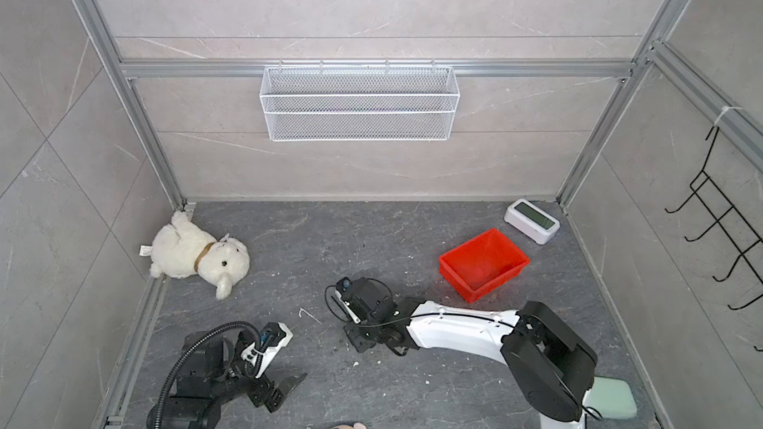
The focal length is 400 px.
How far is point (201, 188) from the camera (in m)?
1.241
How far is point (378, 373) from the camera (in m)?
0.895
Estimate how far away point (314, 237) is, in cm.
114.3
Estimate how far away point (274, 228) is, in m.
1.163
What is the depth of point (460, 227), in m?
1.173
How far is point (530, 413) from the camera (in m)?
0.844
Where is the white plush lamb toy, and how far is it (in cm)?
(179, 249), 100.1 cm
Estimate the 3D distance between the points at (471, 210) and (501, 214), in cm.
8.6
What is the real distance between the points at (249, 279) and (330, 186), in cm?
38.3
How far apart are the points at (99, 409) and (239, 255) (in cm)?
44.8
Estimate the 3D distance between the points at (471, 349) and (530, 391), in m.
0.095
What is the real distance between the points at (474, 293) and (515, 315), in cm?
43.3
